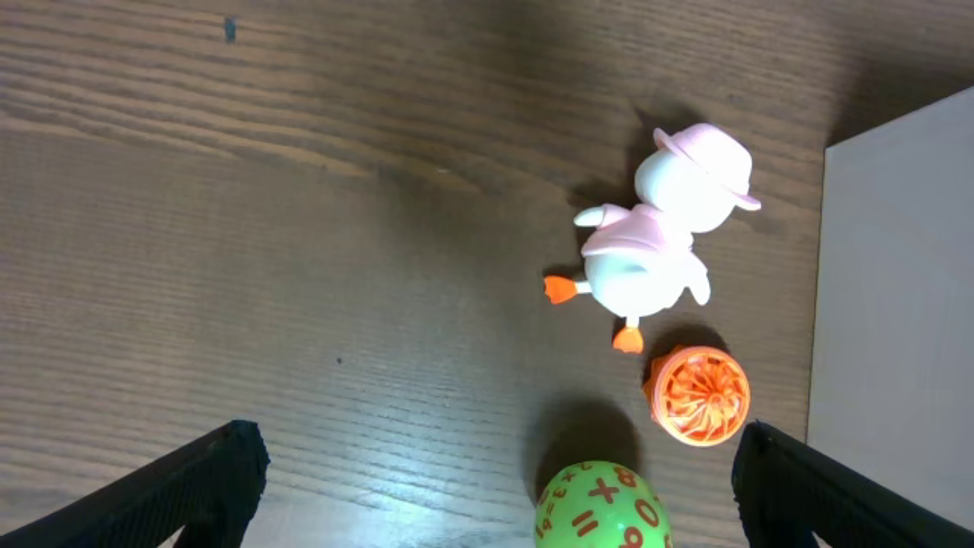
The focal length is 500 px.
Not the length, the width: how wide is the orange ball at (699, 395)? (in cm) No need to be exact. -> 5
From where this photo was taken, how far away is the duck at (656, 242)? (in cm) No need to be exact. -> 24
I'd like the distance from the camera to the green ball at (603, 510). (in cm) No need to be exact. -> 22
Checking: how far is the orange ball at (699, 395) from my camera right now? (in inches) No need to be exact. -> 10
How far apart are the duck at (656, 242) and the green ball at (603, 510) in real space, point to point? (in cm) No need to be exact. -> 13
